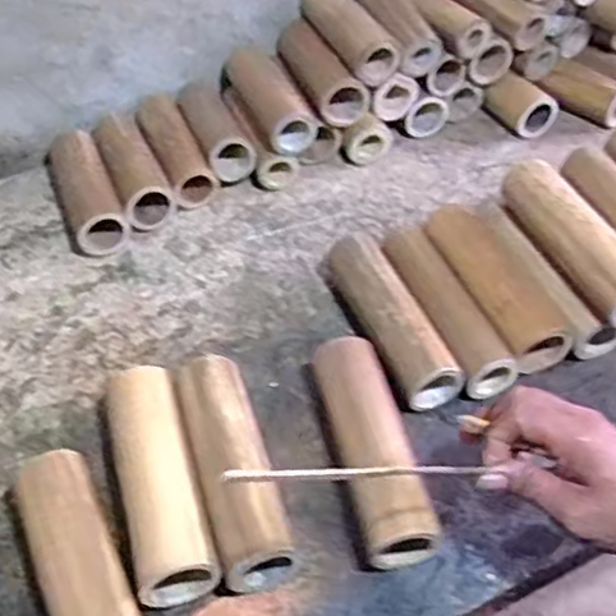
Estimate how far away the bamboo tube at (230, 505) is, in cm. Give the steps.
Edge pixels: (203, 356), (266, 588)
Real span ≈ 18.8 cm
Span in pixels = √((266 − 203)² + (588 − 356)²) = 240 px
Focal length ≈ 760 px
Distance from the camera = focal length × real span / span in pixels = 760 × 18.8 / 240 = 59.5 cm
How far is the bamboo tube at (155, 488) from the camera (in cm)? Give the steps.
Edge pixels: (136, 366), (182, 605)
Real span ≈ 18.9 cm
Span in pixels = √((182 − 136)² + (605 − 366)²) = 243 px
Distance from the camera = focal length × real span / span in pixels = 760 × 18.9 / 243 = 59.1 cm
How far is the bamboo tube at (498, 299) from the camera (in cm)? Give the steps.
Edge pixels: (445, 206), (553, 365)
Real span ≈ 18.0 cm
Span in pixels = √((553 − 445)² + (365 − 206)²) = 192 px
Distance from the camera = focal length × real span / span in pixels = 760 × 18.0 / 192 = 71.2 cm
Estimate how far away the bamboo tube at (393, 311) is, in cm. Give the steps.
Edge pixels: (339, 240), (444, 404)
Real span ≈ 17.8 cm
Span in pixels = √((444 − 339)² + (404 − 240)²) = 195 px
Distance from the camera = focal length × real span / span in pixels = 760 × 17.8 / 195 = 69.4 cm
